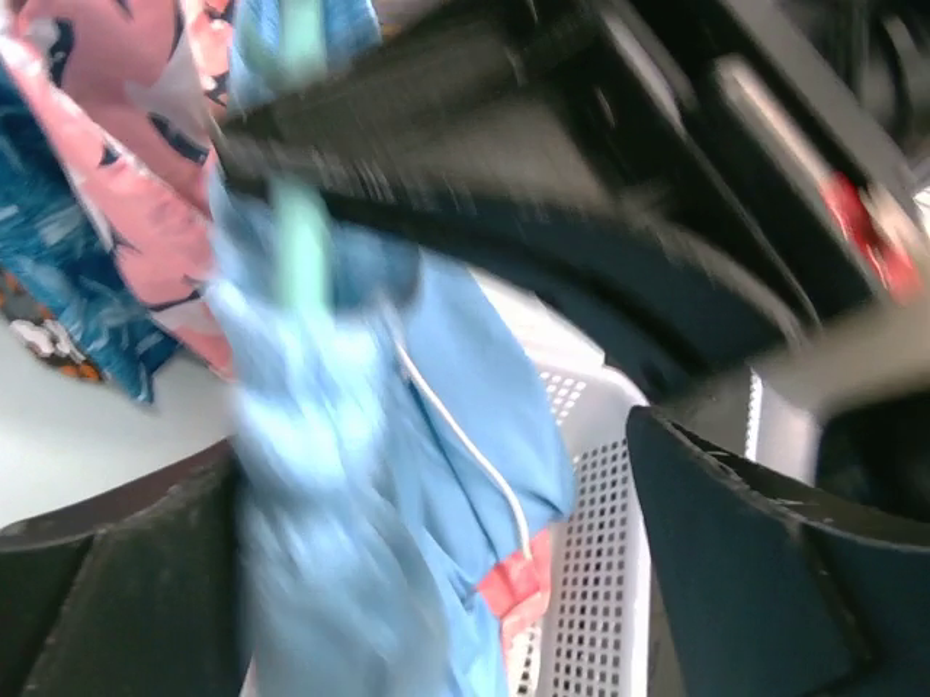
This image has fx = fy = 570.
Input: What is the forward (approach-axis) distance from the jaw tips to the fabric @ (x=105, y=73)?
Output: The fabric @ (x=105, y=73) lies ahead of the gripper tips, along the gripper axis, by 218 mm.
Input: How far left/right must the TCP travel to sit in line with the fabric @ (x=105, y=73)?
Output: The left/right gap between the gripper fingers and the fabric @ (x=105, y=73) measures 187 mm to the left.
